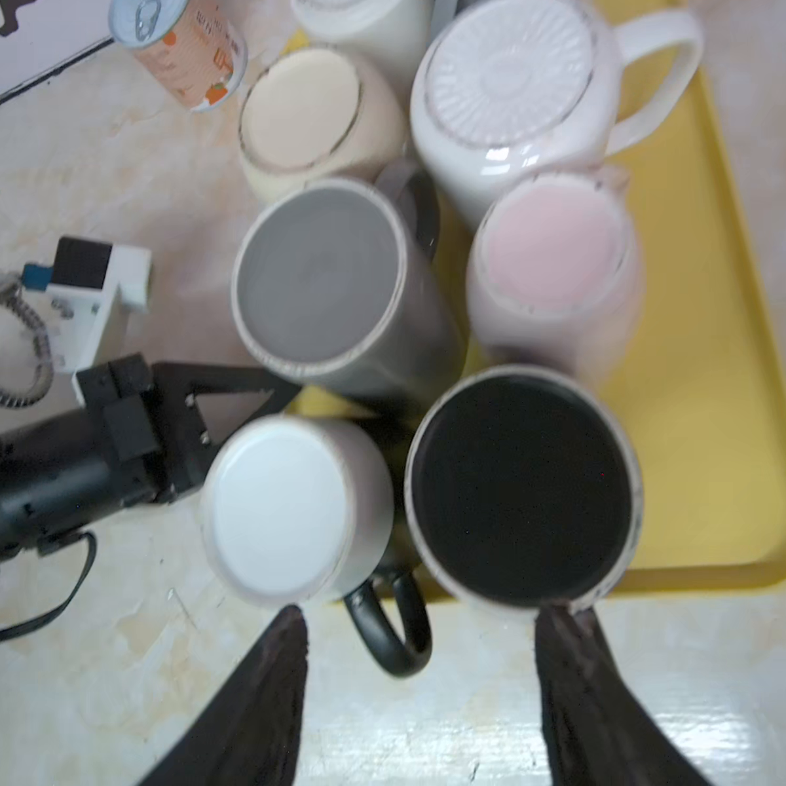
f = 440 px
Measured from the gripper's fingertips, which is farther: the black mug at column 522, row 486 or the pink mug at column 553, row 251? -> pink mug
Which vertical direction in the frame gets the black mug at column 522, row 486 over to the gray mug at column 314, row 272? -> up
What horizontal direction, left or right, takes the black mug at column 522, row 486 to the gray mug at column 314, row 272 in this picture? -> left
